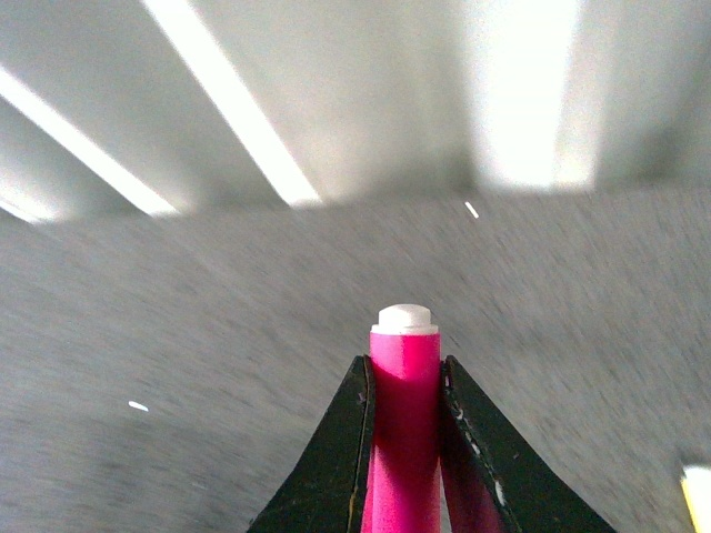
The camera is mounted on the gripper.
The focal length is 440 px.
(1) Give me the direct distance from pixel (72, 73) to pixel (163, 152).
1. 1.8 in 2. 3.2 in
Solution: 2. 3.2 in
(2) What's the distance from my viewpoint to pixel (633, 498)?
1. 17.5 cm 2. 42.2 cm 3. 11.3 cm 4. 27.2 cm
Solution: 1. 17.5 cm
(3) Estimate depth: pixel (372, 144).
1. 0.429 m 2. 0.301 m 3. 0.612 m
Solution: 2. 0.301 m
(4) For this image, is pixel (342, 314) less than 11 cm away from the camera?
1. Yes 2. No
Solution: 2. No
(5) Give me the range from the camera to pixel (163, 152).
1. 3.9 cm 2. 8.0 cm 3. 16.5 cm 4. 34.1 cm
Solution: 4. 34.1 cm
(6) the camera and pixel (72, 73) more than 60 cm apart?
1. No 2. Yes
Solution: 1. No
